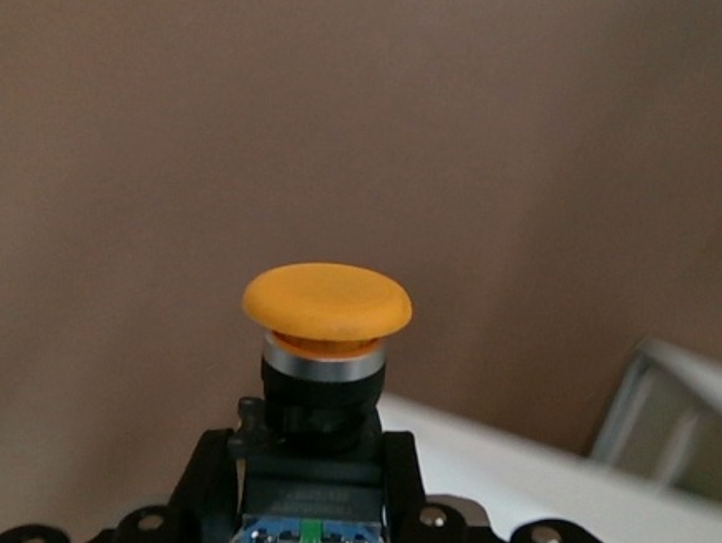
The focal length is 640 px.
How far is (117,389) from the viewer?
1.547 feet

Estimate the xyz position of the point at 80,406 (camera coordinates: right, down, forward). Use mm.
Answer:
(-208, 99, 476)

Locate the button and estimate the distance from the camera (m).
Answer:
(324, 357), 0.141 m

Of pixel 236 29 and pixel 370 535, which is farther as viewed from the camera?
pixel 236 29

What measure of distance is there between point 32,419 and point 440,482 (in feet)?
1.236

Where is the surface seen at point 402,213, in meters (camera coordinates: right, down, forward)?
(0.028, -0.039, 0.430)

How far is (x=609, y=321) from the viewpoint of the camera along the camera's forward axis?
17.31 inches

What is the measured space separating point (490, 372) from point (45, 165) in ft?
1.118

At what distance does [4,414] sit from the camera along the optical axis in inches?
18.96

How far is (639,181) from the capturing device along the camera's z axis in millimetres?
415

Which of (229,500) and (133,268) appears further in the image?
(133,268)

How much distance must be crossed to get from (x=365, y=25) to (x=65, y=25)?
0.200m

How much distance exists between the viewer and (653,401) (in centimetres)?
40.4

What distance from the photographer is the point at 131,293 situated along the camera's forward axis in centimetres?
45.3

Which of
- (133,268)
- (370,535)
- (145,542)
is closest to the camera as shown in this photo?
(145,542)

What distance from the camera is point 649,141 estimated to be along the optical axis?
16.09 inches

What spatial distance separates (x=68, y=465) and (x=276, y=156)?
0.284 metres

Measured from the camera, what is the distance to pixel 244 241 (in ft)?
1.447
